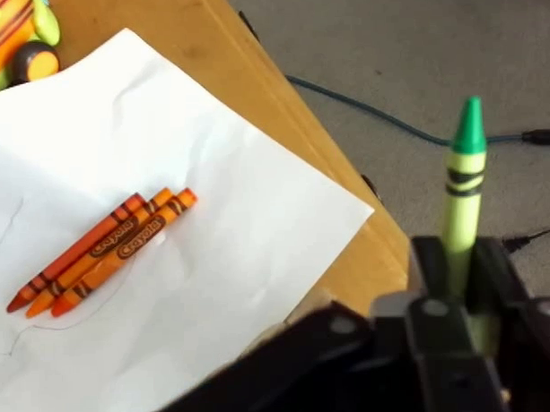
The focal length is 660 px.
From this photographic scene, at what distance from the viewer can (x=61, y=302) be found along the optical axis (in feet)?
1.075

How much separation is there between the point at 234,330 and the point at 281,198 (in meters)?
0.066

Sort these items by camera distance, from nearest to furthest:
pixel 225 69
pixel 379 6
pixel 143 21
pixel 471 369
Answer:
pixel 471 369
pixel 225 69
pixel 143 21
pixel 379 6

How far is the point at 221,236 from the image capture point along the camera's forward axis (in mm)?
324

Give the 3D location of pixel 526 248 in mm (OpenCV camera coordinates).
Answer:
(422, 72, 1072)

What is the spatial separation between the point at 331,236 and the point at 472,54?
1.087 m

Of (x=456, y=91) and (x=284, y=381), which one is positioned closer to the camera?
(x=284, y=381)

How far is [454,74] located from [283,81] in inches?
37.42

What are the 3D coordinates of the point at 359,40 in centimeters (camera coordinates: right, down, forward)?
(17.2, -33.5, 132.6)

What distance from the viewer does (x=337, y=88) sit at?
1283 millimetres

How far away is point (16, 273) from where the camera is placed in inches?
13.64

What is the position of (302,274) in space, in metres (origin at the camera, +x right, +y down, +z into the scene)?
(0.012, 0.030, 0.287)

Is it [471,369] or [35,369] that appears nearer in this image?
[471,369]

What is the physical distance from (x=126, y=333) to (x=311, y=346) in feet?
0.709

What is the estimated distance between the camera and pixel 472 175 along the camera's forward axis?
0.511 feet

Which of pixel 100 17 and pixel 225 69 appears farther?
pixel 100 17

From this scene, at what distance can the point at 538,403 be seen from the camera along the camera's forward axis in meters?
0.111

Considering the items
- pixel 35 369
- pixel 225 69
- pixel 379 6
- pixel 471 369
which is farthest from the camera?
pixel 379 6

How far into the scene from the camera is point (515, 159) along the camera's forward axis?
1148 mm

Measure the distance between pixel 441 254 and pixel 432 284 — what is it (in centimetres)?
1.7

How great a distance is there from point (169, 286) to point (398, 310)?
0.202 metres

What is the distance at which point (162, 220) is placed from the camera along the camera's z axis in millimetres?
334

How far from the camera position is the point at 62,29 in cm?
42.0
